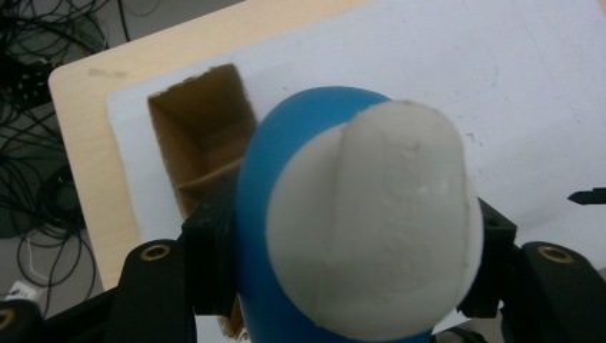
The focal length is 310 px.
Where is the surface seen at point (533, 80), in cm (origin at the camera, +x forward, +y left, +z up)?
(48.1, -36.0, 14.3)

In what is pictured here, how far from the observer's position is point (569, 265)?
6.4 centimetres

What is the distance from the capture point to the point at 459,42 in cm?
49.1

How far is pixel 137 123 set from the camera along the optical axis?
1.608 feet

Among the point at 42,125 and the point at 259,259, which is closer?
the point at 259,259

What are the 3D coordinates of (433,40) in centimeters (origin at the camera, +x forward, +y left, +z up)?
(49.2, -20.8, 21.0)

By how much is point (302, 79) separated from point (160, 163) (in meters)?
0.256

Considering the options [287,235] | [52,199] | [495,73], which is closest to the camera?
[287,235]

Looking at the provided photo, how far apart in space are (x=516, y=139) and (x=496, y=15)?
20.7 cm

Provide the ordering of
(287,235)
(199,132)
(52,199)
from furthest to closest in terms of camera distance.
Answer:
(52,199) > (199,132) > (287,235)

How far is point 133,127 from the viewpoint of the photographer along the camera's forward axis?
490 mm

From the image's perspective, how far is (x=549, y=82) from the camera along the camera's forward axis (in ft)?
1.577

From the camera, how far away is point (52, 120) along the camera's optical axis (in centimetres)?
115.7

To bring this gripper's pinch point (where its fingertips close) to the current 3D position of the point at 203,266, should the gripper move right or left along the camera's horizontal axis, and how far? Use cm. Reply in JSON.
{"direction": "left", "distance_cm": 3.3}

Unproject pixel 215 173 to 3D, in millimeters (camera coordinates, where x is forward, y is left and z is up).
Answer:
(307, 87, -2)

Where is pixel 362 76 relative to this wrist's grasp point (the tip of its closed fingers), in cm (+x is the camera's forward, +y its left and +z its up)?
(37.2, -8.3, 15.7)

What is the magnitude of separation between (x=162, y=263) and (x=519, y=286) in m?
0.078

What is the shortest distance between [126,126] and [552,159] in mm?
656

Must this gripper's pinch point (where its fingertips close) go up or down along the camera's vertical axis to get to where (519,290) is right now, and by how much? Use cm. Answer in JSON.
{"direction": "down", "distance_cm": 1.9}

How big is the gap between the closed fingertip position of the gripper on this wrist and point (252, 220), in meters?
0.045

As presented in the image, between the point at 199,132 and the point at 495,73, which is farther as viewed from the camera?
the point at 495,73

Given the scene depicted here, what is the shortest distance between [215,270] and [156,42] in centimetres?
55.8

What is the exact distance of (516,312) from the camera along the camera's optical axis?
0.068m

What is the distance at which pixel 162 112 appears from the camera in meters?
0.343

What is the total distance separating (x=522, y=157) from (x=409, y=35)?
10.07 inches

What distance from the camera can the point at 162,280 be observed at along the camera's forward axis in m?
0.061

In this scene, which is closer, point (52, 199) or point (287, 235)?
point (287, 235)
